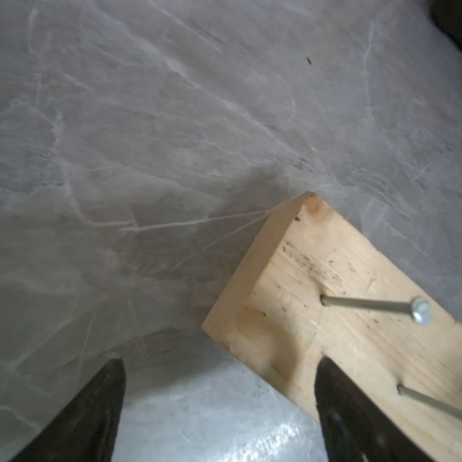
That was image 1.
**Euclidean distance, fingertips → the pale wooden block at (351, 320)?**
65 millimetres.

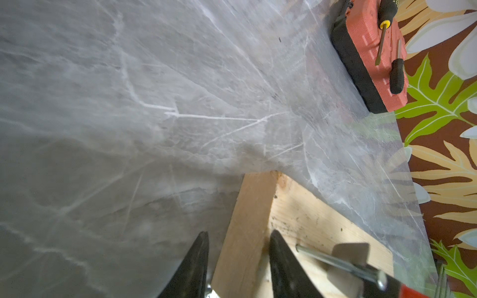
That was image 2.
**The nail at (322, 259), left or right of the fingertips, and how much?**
Right by 53 millimetres.

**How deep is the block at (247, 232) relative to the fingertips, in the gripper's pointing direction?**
11 millimetres.

